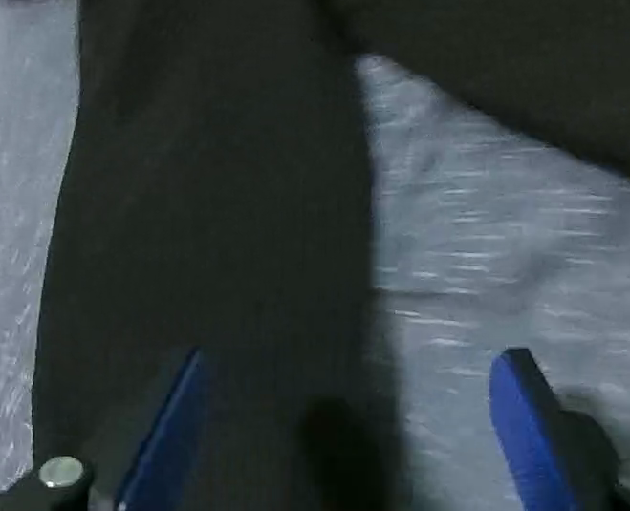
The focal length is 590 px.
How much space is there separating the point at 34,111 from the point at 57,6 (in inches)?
5.96

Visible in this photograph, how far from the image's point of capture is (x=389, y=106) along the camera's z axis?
0.777 ft

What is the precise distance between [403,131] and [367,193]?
0.033 meters

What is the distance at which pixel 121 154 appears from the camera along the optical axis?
0.776 feet

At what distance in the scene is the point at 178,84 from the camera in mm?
244

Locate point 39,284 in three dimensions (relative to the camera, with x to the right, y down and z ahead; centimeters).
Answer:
(-13.1, 1.5, 25.9)

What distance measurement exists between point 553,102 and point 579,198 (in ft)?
0.112

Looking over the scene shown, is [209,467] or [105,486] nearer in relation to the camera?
[105,486]

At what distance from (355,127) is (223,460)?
134 millimetres

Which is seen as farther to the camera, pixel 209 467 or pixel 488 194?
pixel 488 194

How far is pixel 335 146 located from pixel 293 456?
0.377ft

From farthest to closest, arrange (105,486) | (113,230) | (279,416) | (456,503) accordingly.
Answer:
(113,230), (279,416), (456,503), (105,486)

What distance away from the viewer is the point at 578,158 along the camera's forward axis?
18.7 cm

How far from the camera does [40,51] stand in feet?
1.309

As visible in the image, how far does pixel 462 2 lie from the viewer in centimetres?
22.2

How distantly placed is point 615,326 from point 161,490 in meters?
0.133

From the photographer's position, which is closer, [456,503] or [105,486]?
[105,486]

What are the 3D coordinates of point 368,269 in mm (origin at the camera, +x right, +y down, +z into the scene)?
(18, 5, 198)

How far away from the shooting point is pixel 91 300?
207 millimetres

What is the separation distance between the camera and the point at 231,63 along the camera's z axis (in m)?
0.240

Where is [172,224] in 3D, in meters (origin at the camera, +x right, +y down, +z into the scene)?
(-0.052, -0.011, 0.210)

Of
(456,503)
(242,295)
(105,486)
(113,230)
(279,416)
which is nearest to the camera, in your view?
(105,486)

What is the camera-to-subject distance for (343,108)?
0.230 m
